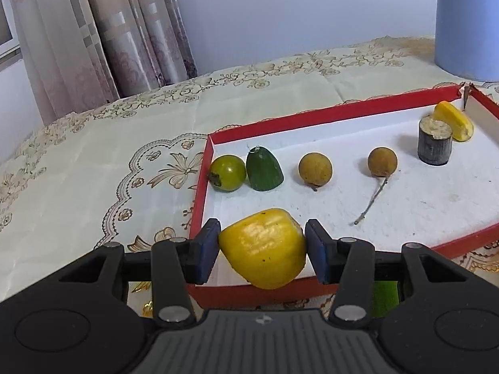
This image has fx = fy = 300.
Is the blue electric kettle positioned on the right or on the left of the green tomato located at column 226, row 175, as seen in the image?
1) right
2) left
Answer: 1) right
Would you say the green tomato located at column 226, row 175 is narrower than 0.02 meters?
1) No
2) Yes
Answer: 1) No
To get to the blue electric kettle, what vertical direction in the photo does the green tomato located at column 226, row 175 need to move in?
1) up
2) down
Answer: 1) up
